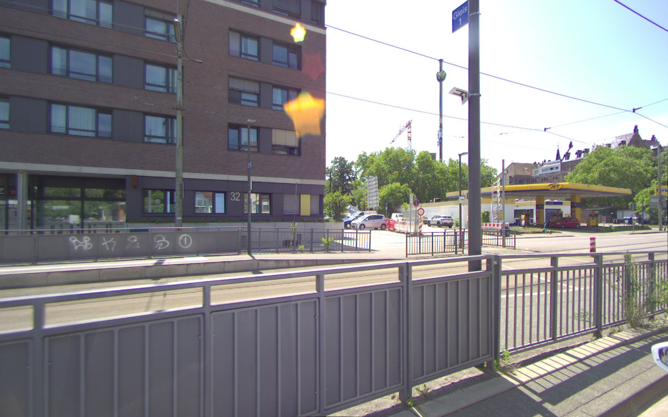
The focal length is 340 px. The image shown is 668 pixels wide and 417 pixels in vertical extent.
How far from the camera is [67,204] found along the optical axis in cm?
1944

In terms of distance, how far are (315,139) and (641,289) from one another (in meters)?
21.7

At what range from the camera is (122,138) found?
18.8m

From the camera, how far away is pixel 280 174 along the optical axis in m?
23.2

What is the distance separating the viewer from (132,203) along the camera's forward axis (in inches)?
755

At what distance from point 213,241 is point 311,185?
42.5ft

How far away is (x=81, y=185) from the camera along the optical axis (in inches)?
773

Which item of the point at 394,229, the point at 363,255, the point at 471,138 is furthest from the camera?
the point at 394,229

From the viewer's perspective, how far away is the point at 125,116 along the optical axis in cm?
1899

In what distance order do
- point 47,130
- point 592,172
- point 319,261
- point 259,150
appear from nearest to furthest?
1. point 319,261
2. point 47,130
3. point 259,150
4. point 592,172

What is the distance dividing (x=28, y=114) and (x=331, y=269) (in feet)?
58.6

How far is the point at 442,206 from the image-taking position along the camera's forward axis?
49269 millimetres

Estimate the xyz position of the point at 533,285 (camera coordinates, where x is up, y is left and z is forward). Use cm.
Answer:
(-160, -438, 761)

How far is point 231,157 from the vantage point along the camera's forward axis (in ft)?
70.8

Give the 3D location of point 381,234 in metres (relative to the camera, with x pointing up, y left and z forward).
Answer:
(-1.70, -3.34, 25.66)

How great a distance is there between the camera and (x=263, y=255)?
418 inches

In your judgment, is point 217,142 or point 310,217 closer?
point 217,142

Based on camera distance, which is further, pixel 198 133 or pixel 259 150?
pixel 259 150

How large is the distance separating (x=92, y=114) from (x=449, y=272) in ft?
64.6

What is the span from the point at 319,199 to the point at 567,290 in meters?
19.1

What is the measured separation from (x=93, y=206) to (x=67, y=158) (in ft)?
10.8

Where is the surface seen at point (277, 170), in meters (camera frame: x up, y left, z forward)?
(2.62, 4.00, 22.99)

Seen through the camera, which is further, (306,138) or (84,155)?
(306,138)
